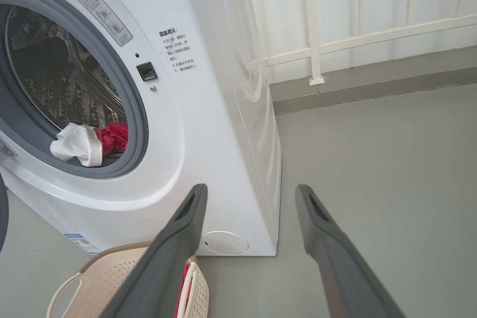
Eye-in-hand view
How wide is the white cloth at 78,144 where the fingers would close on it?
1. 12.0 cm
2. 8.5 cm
2.
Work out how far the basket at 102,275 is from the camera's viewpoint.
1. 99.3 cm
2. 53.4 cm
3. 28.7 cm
2.
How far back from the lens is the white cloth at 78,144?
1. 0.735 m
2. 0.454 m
2.
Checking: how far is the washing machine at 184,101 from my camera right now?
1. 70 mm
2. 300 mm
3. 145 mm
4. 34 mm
2.
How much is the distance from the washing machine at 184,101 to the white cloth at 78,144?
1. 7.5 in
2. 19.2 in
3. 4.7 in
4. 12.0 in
4.
